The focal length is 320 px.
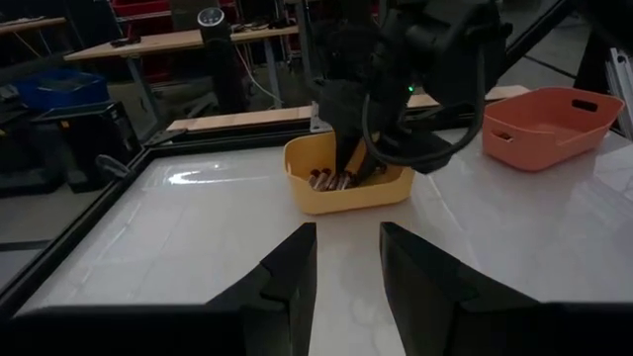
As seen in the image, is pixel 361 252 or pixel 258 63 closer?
pixel 361 252

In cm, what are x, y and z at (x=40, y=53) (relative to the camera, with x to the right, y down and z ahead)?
(-277.5, -126.6, 315.8)

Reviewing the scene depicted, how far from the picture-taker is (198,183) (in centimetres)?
47.0

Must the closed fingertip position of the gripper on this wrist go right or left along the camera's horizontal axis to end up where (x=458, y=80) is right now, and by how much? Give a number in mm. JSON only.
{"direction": "right", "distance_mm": 103}

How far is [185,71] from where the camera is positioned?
3120mm

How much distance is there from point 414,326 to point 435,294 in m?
0.016

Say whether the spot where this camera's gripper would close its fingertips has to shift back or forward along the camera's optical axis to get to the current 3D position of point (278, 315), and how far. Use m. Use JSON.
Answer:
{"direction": "back", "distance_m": 0.060}

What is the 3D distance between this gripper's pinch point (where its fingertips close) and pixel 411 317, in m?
0.036

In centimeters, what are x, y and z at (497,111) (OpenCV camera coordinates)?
(24.7, -9.6, 44.0)

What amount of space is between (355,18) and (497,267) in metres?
0.352

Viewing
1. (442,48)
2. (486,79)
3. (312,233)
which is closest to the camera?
(312,233)

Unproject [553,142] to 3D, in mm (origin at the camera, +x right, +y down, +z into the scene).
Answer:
(273, -44, 368)

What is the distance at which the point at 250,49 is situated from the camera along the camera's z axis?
3105mm

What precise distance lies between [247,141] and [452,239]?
1.195 feet

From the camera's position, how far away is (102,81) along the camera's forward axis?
2843mm

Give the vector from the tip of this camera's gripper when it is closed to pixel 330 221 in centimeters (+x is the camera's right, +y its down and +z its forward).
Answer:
(0.4, 2.7, 25.9)

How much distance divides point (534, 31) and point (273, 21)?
8.540ft

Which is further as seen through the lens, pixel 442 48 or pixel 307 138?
pixel 307 138

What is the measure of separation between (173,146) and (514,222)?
52.2cm

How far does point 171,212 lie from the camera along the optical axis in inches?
16.40

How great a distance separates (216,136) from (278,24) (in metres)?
2.370

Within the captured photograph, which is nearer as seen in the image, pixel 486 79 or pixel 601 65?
pixel 486 79

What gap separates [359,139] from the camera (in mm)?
396

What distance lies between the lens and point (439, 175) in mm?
417

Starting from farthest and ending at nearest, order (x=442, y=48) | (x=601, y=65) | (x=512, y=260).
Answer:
(x=601, y=65)
(x=512, y=260)
(x=442, y=48)

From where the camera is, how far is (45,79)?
9.400 feet

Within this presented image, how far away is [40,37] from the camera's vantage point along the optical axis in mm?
3121
